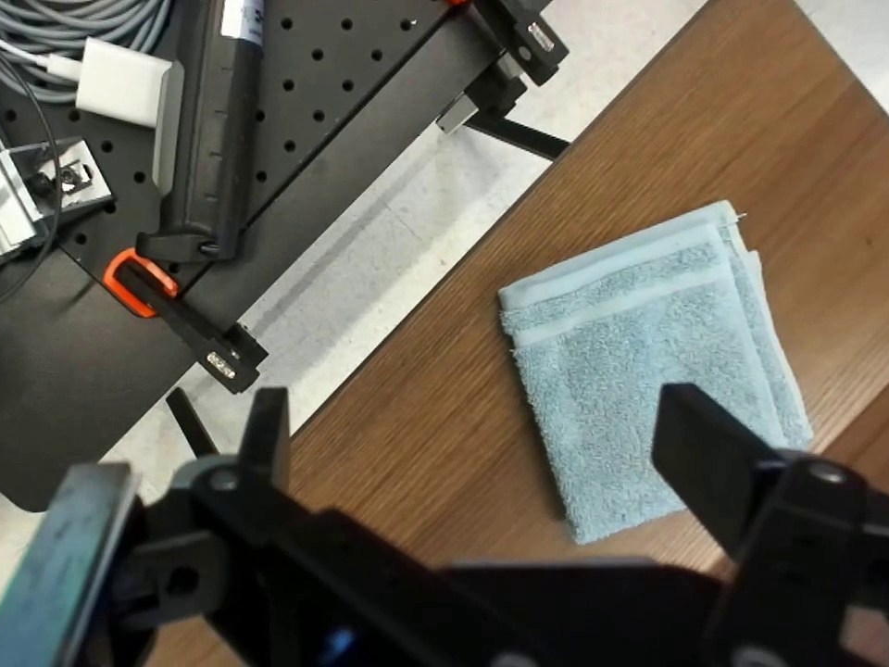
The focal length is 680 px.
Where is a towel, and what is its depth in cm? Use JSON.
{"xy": [632, 389], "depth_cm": 45.8}
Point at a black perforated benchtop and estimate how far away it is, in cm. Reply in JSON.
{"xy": [363, 121], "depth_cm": 42.8}
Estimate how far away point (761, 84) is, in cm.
45.7
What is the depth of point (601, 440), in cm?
46.0
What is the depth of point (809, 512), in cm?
9.7
